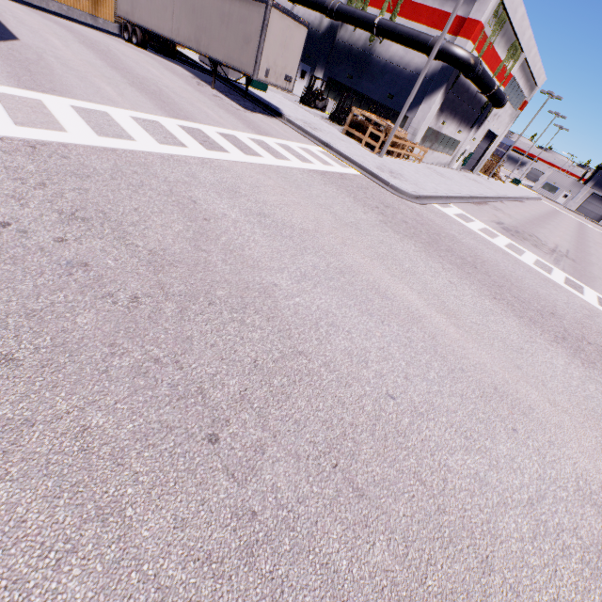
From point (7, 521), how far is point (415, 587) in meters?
3.17

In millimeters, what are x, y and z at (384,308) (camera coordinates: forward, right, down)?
(5875, 1625, 138)

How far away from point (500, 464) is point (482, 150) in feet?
142

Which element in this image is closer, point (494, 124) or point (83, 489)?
point (83, 489)

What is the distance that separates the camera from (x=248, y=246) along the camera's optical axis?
5.71 metres

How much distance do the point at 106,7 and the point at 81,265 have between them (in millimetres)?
27017

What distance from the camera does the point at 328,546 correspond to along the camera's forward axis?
2.58m

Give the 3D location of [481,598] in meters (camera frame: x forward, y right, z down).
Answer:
(2.72, 1.63, 2.69)

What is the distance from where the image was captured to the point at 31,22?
12.5 m

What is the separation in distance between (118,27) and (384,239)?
26216 millimetres

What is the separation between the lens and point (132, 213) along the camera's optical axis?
513 cm

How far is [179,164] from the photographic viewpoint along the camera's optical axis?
24.1ft

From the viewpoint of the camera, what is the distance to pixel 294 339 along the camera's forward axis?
4.32 m

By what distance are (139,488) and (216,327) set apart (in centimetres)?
192

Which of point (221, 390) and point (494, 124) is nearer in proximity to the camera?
point (221, 390)

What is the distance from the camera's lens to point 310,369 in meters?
4.00

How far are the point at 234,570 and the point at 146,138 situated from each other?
29.6ft

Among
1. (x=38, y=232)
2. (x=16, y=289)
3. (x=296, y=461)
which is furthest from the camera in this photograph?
(x=38, y=232)

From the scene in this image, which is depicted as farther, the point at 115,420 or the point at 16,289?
the point at 16,289

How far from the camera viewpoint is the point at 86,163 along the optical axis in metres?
5.78

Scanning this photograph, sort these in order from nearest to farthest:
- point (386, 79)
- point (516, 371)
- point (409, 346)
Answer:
point (409, 346) → point (516, 371) → point (386, 79)

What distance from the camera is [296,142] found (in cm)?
1416

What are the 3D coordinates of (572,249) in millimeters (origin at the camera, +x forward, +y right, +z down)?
(21594, 19468, -3678)
